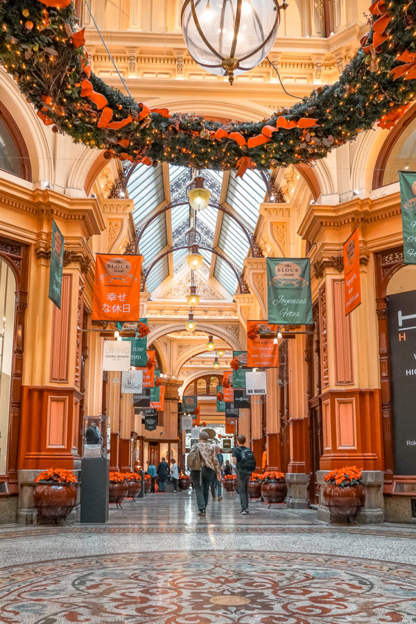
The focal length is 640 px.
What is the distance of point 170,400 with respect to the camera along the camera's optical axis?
36.5m

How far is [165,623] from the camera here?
3344 millimetres

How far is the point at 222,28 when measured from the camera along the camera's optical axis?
4.69m

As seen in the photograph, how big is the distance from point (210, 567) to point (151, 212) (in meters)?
19.6

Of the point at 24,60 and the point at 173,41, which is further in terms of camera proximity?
the point at 173,41

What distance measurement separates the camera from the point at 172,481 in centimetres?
2883

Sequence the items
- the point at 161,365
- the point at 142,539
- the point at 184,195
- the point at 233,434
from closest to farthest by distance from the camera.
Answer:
the point at 142,539 → the point at 184,195 → the point at 161,365 → the point at 233,434

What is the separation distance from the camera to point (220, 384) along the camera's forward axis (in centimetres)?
4188

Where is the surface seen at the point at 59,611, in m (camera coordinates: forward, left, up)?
(3.64, 0.85, -1.71)

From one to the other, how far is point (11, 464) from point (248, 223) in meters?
14.5

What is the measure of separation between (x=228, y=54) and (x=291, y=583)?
12.8 feet

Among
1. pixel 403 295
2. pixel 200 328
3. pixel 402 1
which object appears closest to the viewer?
pixel 402 1

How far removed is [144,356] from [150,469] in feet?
41.7

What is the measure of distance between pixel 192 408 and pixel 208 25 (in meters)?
32.9

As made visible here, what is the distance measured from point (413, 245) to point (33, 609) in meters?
6.65

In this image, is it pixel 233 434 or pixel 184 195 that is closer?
pixel 184 195

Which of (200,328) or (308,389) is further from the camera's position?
(200,328)

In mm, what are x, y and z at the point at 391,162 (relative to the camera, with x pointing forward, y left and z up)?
(11578, -3328, 2715)

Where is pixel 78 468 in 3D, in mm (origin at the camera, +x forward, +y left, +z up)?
(11039, 2246, -2715)

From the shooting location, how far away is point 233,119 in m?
12.6

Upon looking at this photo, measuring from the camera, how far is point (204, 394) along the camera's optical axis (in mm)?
43125

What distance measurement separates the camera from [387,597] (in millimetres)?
4043

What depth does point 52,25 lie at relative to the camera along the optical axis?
5168mm
